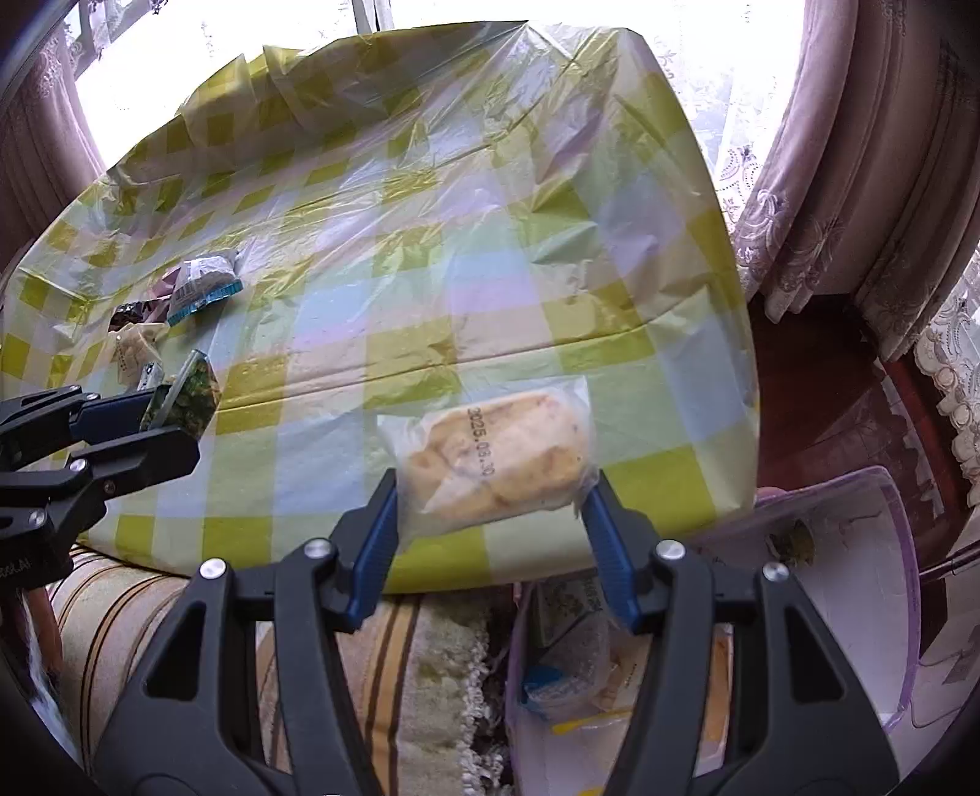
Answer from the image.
Determine whether the white nut packet at (515, 454) is narrower than 7.1 centimetres. Reply YES or NO.
YES

camera to the white nut packet at (515, 454) distance pls
Use centimeters.
Approx. 10.9 centimetres

depth of the striped cushion
Use centimeters.
Approx. 13.1 centimetres

I need the length of the white nut packet at (515, 454). Use centimeters.
Approx. 6.1 centimetres

